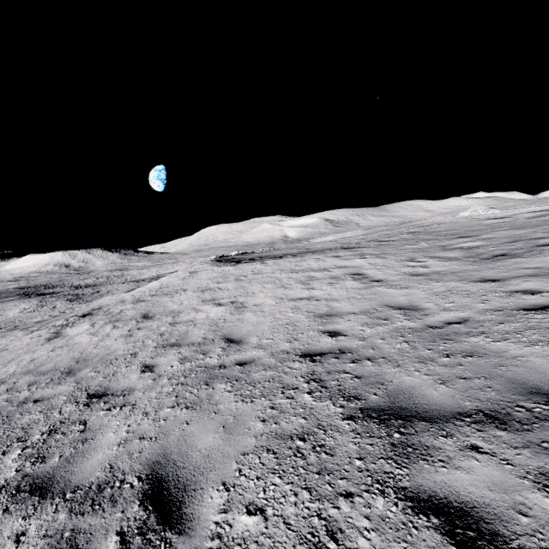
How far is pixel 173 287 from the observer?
16188 millimetres

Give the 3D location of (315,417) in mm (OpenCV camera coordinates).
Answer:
(477, 1674, 3217)

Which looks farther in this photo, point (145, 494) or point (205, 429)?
point (205, 429)

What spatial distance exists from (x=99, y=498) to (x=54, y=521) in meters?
0.37

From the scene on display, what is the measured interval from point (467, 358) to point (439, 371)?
1.78 feet

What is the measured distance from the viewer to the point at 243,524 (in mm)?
2115

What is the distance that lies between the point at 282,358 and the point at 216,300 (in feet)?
20.8

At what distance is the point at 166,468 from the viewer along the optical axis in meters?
2.90

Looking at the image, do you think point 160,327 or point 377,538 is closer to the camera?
point 377,538

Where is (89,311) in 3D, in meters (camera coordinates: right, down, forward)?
(-11.52, 2.33, 17.11)

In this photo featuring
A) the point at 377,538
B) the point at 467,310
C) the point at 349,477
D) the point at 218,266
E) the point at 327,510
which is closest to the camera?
the point at 377,538

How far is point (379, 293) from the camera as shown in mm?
7926

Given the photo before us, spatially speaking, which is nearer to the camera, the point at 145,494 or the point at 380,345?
the point at 145,494

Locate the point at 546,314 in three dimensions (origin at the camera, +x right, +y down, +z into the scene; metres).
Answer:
(4.56, 0.67, 4.59)

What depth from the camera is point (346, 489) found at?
221 centimetres

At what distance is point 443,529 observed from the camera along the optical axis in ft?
5.86

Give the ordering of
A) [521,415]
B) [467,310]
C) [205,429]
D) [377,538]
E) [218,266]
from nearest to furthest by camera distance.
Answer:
[377,538] < [521,415] < [205,429] < [467,310] < [218,266]

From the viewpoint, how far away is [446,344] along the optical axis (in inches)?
174

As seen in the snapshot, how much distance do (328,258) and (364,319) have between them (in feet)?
26.8

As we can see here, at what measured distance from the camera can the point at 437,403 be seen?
119 inches

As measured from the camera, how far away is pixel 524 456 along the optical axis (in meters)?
2.19

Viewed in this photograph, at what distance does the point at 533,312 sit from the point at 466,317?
0.97 metres

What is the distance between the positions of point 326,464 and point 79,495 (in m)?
2.56
